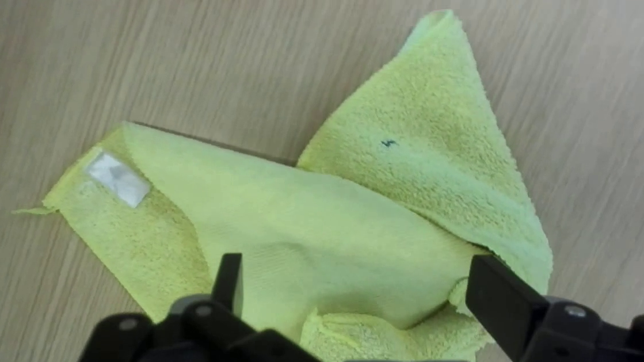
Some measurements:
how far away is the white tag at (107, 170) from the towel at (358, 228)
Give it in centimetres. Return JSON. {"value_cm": 15.1}
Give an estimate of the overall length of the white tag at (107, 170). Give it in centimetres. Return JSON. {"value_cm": 3.7}
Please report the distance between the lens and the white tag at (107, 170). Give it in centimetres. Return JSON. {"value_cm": 25.0}
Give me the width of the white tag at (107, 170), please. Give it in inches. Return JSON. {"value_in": 0.7}
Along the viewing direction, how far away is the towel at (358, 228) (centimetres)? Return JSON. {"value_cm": 20.3}
